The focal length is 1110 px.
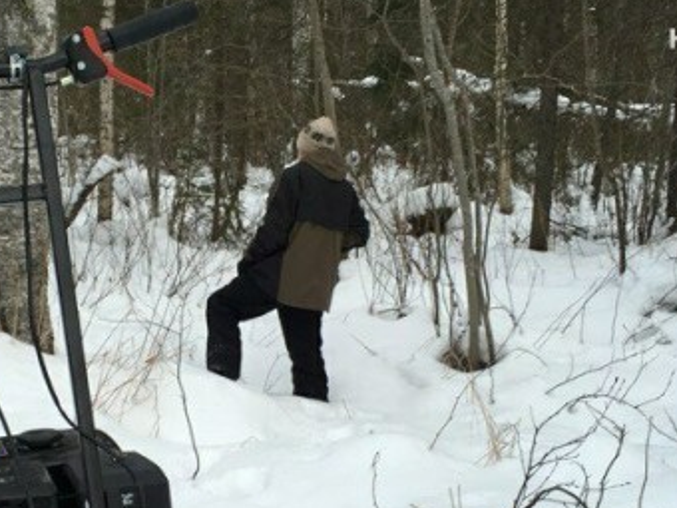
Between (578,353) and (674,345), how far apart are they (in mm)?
524

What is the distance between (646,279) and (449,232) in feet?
8.58

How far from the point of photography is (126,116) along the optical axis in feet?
50.7

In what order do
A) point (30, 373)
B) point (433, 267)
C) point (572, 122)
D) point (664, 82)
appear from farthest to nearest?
point (572, 122), point (664, 82), point (433, 267), point (30, 373)

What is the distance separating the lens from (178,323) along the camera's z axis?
24.0ft

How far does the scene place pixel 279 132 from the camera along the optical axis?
13.7m

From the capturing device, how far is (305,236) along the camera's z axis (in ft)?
20.3

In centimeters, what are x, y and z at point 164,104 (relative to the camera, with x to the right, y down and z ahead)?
(-226, -192, 1446)

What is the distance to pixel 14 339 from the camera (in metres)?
5.56

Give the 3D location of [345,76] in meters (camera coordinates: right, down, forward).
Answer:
(0.05, -2.02, 13.21)

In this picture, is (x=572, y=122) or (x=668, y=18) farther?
(x=572, y=122)

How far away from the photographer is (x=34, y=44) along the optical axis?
5451mm

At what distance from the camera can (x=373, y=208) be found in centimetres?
793

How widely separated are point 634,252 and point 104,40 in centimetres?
810

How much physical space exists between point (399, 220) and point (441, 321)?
1315mm

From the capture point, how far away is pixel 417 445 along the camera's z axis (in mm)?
4792

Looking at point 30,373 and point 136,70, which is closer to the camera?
point 30,373

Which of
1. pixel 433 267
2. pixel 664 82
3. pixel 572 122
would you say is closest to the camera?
pixel 433 267

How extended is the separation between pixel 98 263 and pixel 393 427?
540 cm

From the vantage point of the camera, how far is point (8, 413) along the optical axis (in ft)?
15.8

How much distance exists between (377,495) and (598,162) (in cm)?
802

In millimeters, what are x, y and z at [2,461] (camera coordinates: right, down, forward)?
(-703, 433, 2251)

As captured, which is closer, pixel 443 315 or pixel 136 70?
pixel 443 315
